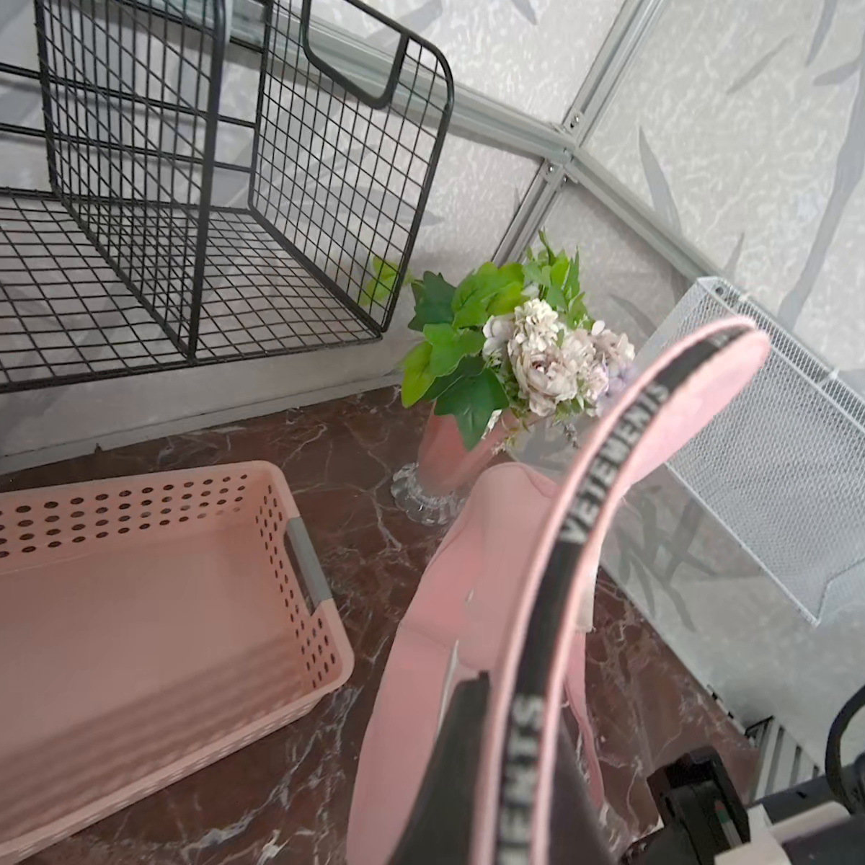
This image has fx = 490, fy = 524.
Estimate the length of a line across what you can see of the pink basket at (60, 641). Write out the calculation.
Actual span ≈ 21.6 cm
Edges: (46, 488), (91, 822)
Apparent span = √((91 − 46)² + (822 − 488)²) = 337 px
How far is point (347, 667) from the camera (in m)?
0.381
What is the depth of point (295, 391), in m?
0.671
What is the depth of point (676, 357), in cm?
6.7
